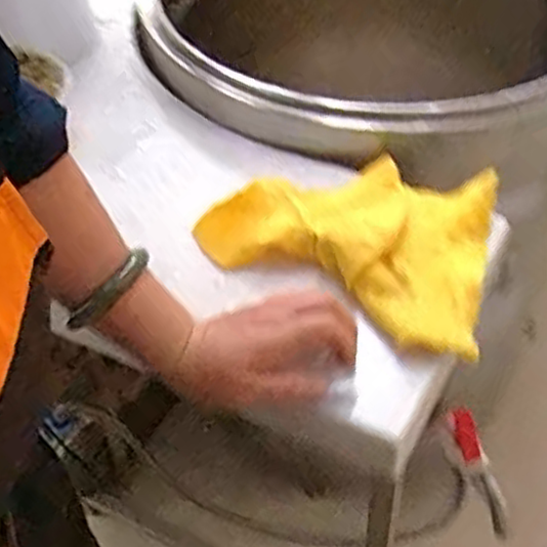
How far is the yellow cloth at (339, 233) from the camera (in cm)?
62.5
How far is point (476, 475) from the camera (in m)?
1.007
